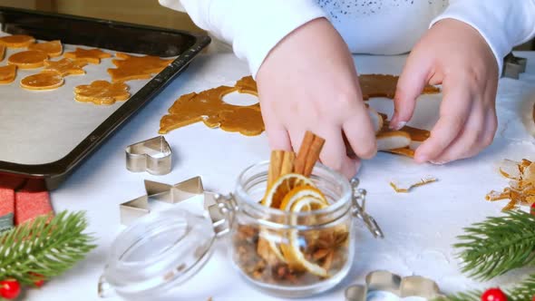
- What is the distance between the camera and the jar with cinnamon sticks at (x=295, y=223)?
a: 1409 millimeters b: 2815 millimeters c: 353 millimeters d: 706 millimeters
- d
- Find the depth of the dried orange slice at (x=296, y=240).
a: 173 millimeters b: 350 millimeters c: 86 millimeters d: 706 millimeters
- d
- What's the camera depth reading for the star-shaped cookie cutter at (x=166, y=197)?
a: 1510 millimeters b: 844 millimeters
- b
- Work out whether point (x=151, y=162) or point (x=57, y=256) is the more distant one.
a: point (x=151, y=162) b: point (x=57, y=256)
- a
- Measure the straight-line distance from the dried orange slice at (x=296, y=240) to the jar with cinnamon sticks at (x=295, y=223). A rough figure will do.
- 12 millimeters
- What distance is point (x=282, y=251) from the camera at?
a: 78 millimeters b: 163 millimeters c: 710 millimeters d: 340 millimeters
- c
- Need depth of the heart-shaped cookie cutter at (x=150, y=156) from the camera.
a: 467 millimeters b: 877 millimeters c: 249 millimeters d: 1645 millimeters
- b
